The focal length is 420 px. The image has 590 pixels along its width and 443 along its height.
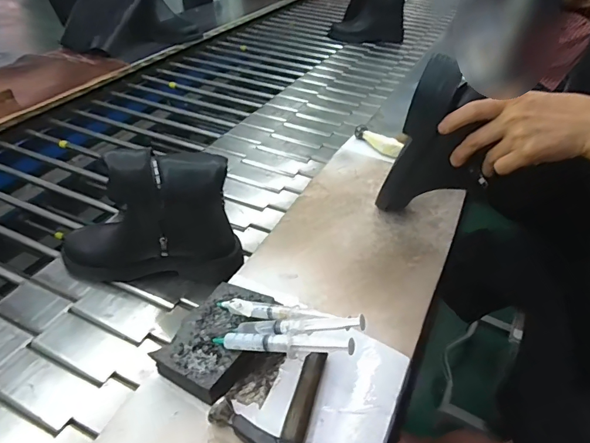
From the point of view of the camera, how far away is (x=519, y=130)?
0.438 m

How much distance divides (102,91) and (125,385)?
35.72 inches

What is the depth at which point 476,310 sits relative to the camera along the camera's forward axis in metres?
0.971

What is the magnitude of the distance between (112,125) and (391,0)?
42.20 inches

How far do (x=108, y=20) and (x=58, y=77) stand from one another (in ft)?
0.909

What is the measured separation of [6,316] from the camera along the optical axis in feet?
1.906

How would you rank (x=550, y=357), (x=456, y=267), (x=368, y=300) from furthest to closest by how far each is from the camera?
(x=456, y=267)
(x=550, y=357)
(x=368, y=300)

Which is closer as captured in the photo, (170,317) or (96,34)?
(170,317)

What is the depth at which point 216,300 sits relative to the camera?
0.496 meters

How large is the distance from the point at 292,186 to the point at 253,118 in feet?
1.011

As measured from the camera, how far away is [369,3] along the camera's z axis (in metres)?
1.539

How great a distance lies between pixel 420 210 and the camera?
0.702 m

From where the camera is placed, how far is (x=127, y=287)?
62.6 centimetres

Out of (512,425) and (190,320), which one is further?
(512,425)

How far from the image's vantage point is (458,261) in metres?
0.955

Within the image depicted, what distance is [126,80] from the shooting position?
1.233 m

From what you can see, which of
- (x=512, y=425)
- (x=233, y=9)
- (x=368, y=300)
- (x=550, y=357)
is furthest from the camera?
(x=233, y=9)

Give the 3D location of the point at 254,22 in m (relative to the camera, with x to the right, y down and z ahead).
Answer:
(-0.161, -0.799, 1.746)

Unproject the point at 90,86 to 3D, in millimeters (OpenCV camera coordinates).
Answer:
(-531, -350, 1140)

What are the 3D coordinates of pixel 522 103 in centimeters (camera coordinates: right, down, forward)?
(23.7, -12.2, 43.6)

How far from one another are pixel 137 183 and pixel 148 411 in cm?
27.4

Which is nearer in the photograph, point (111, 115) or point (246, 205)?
point (246, 205)

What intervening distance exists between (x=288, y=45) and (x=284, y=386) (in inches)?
53.21
